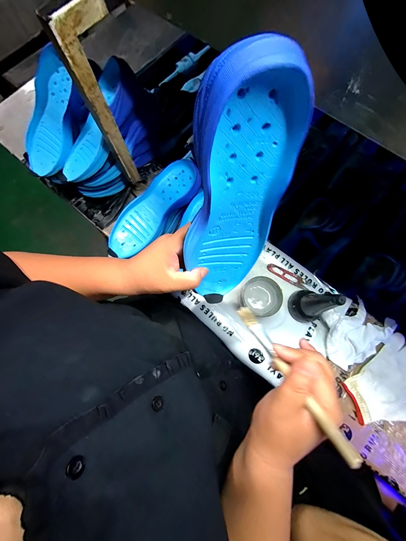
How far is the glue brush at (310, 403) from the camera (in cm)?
20.8
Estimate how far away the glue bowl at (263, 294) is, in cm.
45.0
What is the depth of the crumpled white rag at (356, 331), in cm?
44.2
